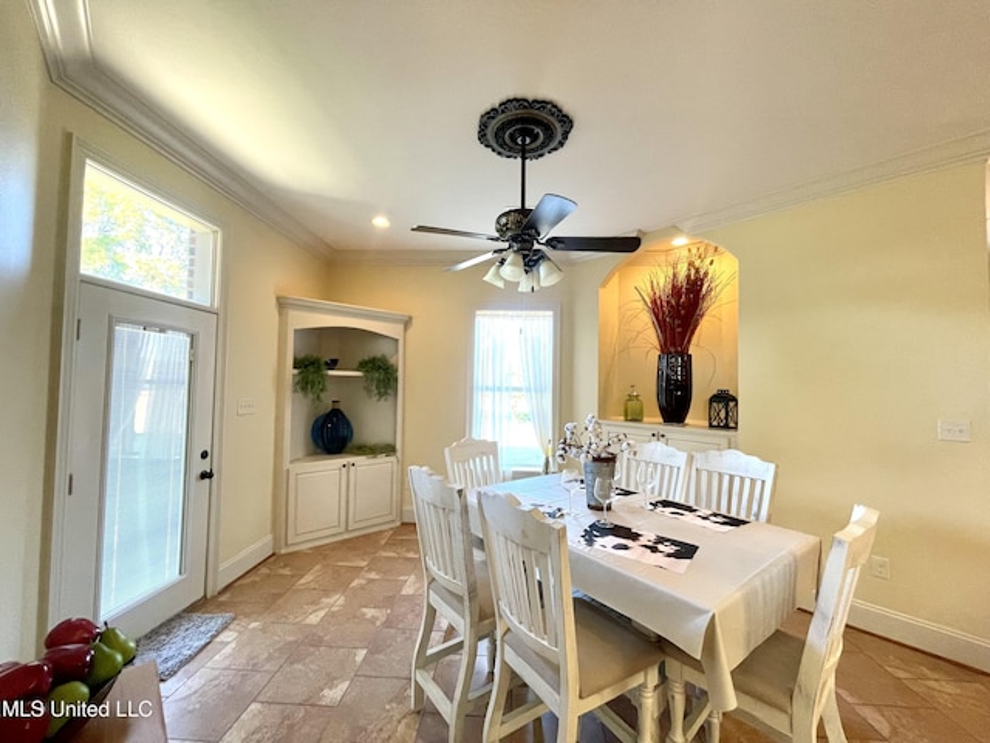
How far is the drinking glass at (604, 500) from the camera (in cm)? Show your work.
Endpoints: (603, 478), (604, 527)
Actual size: about 23.7 cm
Apparent size = sqrt((604 - 603)^2 + (527 - 478)^2) = 49 px
Focal length: about 410 px
Distance from the camera = focal length * actual size / apparent size = 410 * 23.7 / 49 = 198.3 cm
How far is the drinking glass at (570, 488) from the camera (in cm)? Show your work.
Endpoints: (568, 467), (570, 515)
Actual size: about 27.2 cm
Apparent size = sqrt((570 - 568)^2 + (515 - 467)^2) = 48 px
Distance from the camera = focal length * actual size / apparent size = 410 * 27.2 / 48 = 232.3 cm
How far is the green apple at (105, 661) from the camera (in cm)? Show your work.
Endpoints: (98, 641), (98, 685)
Actual size: about 8.6 cm
Apparent size = 685 - 641 = 44 px
Distance from the camera = focal length * actual size / apparent size = 410 * 8.6 / 44 = 80.1 cm
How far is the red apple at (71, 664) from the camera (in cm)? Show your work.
Endpoints: (43, 660), (93, 660)
Actual size: about 9.3 cm
Apparent size = 93 - 43 = 50 px
Distance from the camera = focal length * actual size / apparent size = 410 * 9.3 / 50 = 76.3 cm
